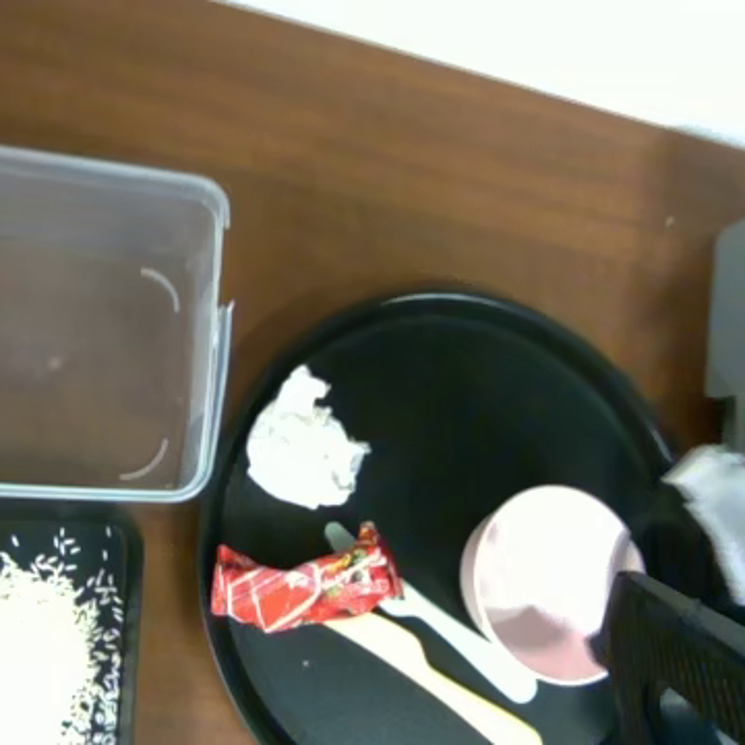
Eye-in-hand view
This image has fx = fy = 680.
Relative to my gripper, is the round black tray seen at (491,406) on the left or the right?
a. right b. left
a
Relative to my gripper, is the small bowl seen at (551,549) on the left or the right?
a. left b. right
b
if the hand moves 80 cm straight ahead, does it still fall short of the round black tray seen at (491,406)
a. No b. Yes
a
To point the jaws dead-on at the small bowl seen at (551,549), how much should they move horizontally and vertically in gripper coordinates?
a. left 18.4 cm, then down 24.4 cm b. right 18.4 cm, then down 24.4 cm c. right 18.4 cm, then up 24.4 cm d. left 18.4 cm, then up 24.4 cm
b
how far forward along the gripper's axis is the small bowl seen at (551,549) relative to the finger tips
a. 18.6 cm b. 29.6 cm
b
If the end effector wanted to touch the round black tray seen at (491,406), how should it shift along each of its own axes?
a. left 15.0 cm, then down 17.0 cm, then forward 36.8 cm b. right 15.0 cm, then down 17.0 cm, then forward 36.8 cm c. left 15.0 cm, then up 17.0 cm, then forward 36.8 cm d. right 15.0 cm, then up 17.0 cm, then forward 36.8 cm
b
